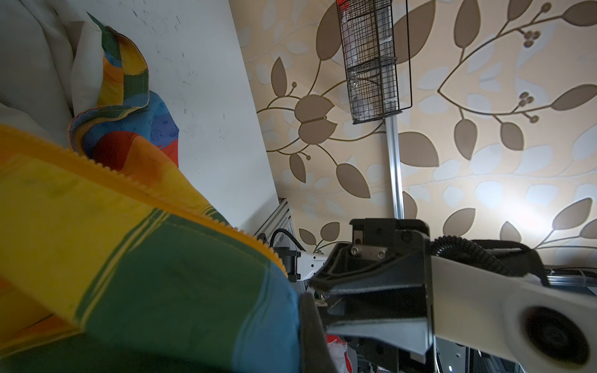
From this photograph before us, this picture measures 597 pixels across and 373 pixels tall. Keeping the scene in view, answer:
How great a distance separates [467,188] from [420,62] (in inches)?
14.56

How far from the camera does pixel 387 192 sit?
2.303ft

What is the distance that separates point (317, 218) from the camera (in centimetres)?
82.6

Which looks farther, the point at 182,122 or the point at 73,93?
the point at 182,122

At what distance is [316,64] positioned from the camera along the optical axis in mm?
645

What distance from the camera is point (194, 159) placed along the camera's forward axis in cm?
43.7

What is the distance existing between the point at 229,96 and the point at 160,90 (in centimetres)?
20.3

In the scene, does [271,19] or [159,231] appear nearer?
[159,231]

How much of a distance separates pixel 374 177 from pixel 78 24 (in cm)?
70.4

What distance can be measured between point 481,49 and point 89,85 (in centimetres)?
78.4

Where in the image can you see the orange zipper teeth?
(129, 180)

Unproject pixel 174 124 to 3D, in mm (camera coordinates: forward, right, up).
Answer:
(358, -214, 100)

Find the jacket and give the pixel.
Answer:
[180, 291]

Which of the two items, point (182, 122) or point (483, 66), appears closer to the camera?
point (182, 122)

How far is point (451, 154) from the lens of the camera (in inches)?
23.96

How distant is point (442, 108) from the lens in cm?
57.8

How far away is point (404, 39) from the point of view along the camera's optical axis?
548mm

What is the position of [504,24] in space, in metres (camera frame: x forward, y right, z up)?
(0.489, 0.484, 0.356)

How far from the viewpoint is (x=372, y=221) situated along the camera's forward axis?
19.5 cm
